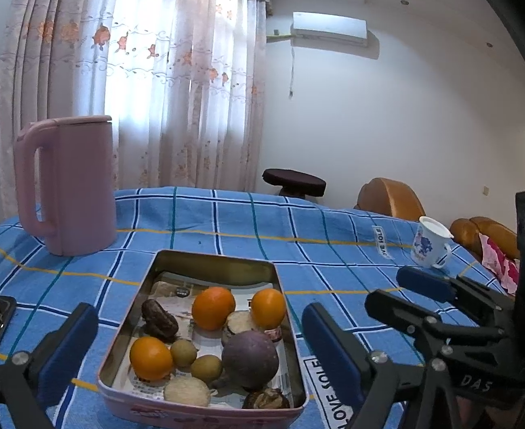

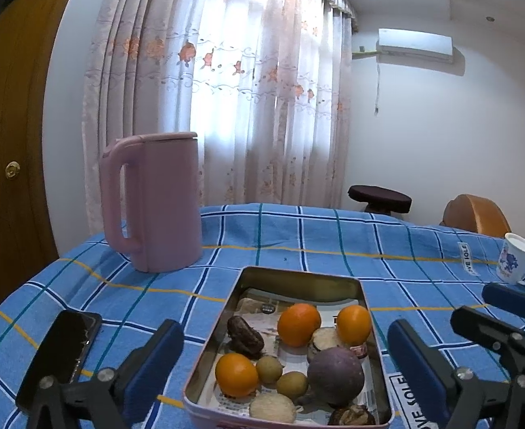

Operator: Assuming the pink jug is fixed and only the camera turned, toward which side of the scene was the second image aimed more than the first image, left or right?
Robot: Left
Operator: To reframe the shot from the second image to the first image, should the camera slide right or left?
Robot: Right
